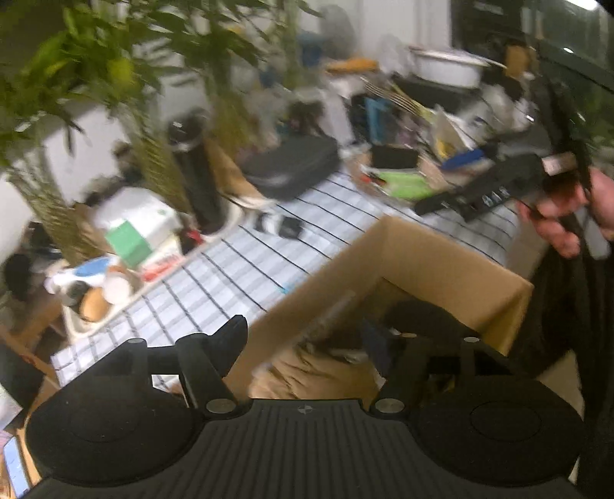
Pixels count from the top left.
For the open cardboard box at <441, 261> and the tan cloth bag at <307, 376>, whose distance to the camera is larger?
The open cardboard box

For the spot at pixel <241, 378> and the spot at pixel <229, 240>, whose distance to the camera is larger?
The spot at pixel <229, 240>

For the spot at pixel <268, 372> and the spot at pixel <215, 209>, whose distance to the camera is larger?
The spot at pixel <215, 209>

For the spot at pixel <192, 134> and the spot at pixel <211, 444>, whose distance to the camera is larger?
The spot at pixel <192, 134>

